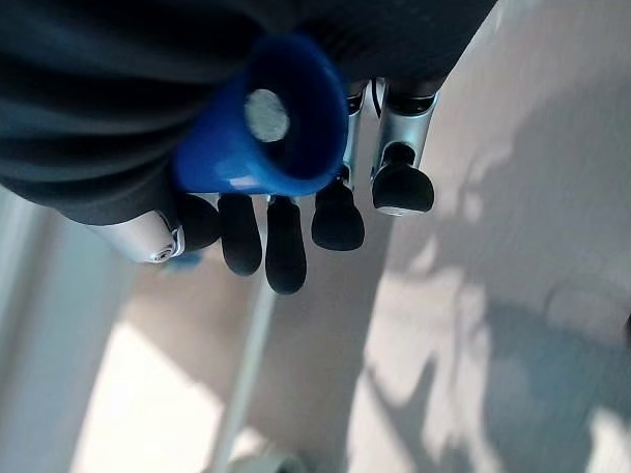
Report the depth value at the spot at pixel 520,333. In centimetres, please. 48.7 centimetres or so.
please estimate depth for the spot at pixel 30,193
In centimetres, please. Roughly 5.9 centimetres.
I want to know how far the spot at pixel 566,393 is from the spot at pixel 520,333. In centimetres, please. Straight line: 8.7 centimetres.
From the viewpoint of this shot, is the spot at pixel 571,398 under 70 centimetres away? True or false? True.
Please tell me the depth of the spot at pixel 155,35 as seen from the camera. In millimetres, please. 42 millimetres.
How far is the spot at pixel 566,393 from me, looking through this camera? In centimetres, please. Maybe 44.4 centimetres.
